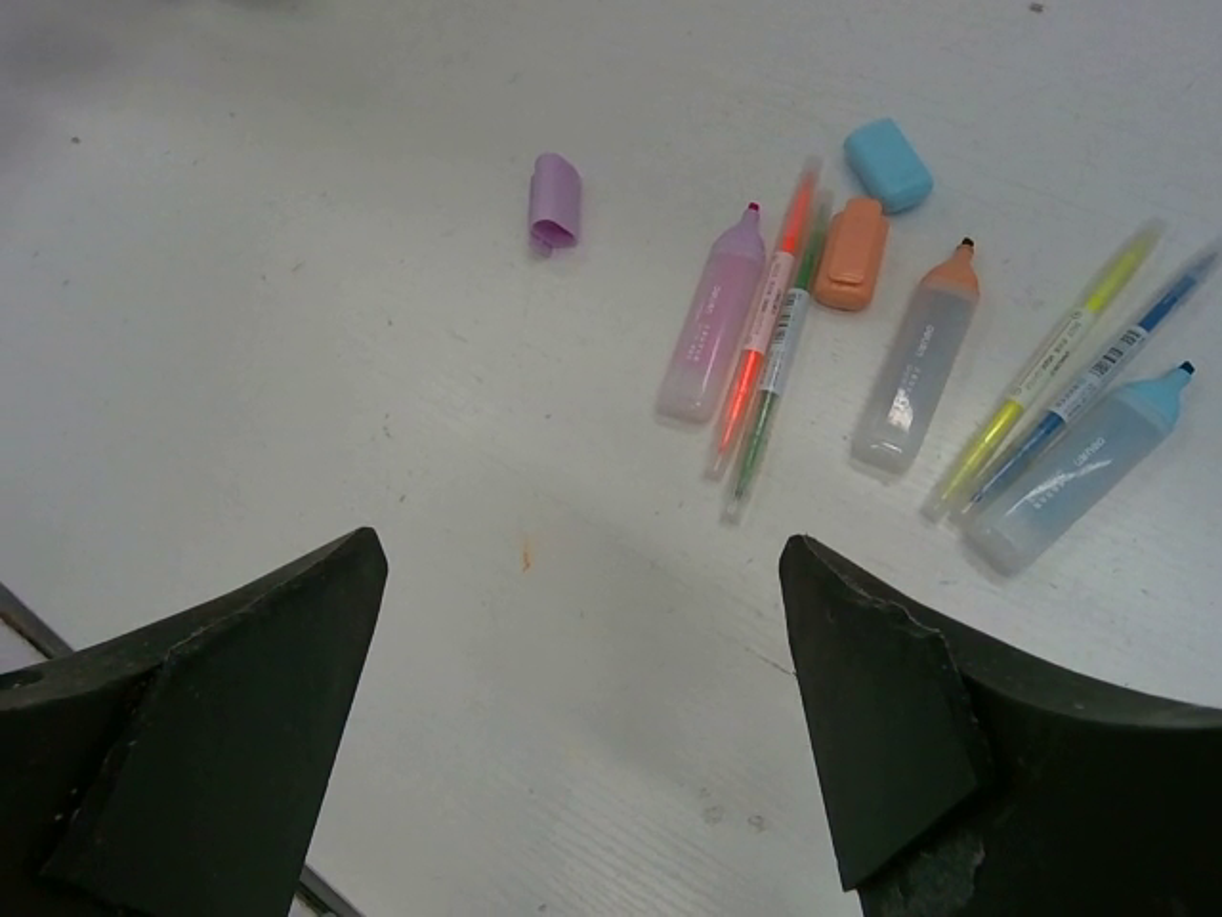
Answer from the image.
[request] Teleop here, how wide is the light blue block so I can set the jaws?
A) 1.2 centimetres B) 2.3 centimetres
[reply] B
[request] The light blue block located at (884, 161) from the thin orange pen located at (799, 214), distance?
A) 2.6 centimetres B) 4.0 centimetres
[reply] B
